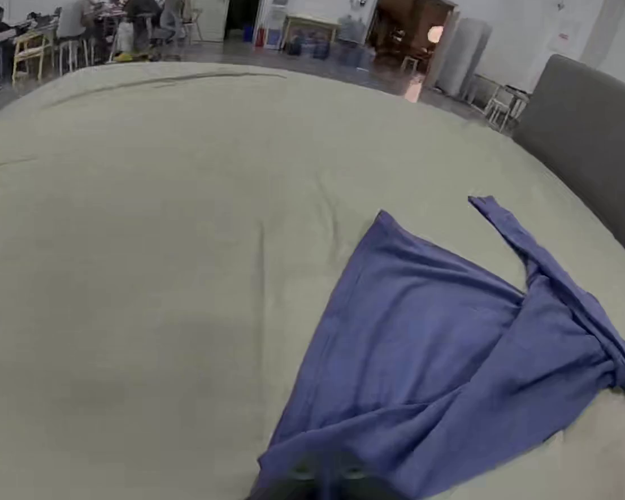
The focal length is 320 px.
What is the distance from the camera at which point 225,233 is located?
13.20 inches

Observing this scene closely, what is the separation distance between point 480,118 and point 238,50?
439.8 cm

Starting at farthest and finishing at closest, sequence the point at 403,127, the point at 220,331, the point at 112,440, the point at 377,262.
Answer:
the point at 403,127 > the point at 377,262 > the point at 220,331 > the point at 112,440

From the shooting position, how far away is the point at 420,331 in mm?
281

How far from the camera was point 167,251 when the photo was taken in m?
0.30

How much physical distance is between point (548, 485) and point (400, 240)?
0.31 m

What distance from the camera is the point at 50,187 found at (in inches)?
13.85

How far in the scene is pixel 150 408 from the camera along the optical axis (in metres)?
0.18

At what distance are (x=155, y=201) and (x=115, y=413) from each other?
0.836 feet

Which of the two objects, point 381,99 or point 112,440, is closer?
point 112,440

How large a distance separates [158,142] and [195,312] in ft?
1.19

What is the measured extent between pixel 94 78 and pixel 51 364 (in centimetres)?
105.6

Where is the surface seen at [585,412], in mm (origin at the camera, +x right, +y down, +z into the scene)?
(308, 166, 240)

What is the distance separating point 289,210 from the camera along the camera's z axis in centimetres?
39.1

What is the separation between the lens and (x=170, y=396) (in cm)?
19.5

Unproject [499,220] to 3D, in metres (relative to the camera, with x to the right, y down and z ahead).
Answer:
(0.330, -0.064, 0.514)

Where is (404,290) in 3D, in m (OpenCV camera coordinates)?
(0.095, 0.040, 0.321)

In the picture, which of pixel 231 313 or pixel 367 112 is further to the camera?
pixel 367 112

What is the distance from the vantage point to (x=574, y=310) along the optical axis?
353 mm

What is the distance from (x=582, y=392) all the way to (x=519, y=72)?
8751 millimetres

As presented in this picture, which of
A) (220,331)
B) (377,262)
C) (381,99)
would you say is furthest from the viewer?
(381,99)

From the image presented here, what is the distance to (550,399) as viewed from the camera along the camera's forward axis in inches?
9.55

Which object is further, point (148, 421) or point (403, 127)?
point (403, 127)
